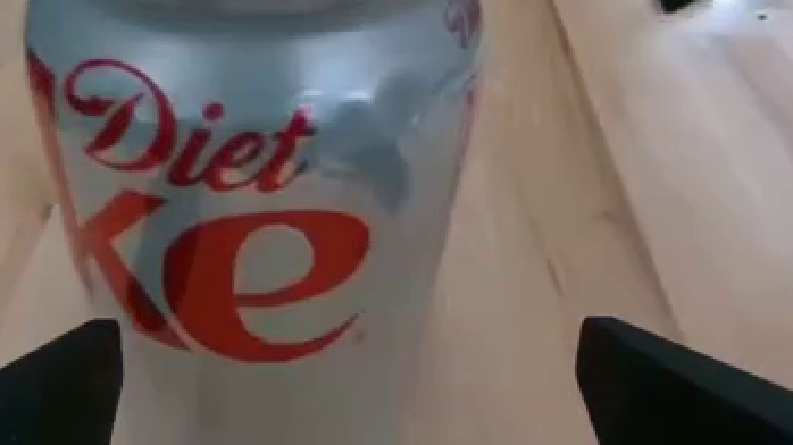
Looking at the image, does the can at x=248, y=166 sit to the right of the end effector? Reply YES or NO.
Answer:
NO
